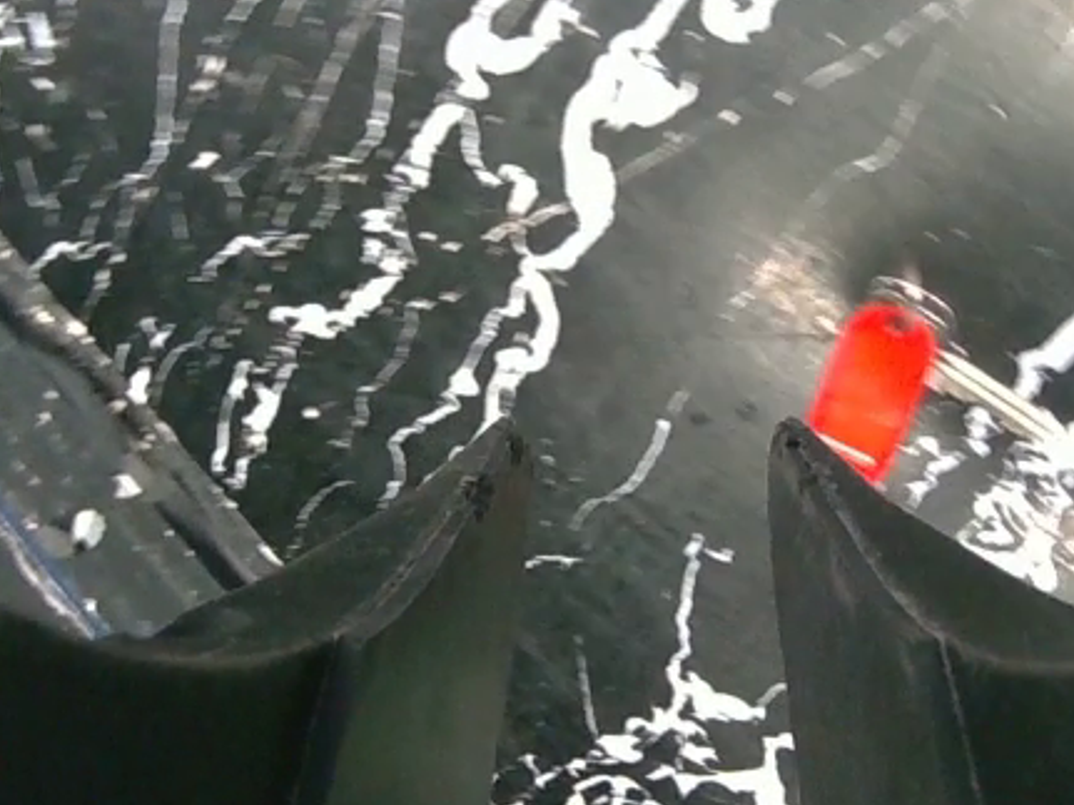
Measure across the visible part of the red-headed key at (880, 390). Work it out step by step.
Real span ≈ 2.2 cm
Edge pixels: (827, 366), (916, 407)
Apparent span = √((916 − 827)² + (407 − 366)²) = 98 px
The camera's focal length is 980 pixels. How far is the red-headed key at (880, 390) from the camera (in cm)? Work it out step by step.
Depth = focal length × real span / apparent span = 980 × 2.2 / 98 = 22.0 cm
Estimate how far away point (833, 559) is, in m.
0.09
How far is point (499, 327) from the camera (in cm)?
27.3
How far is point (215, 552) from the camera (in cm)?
34.2
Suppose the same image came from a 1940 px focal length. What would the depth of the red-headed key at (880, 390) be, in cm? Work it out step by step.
Depth = focal length × real span / apparent span = 1940 × 2.2 / 98 = 43.6 cm
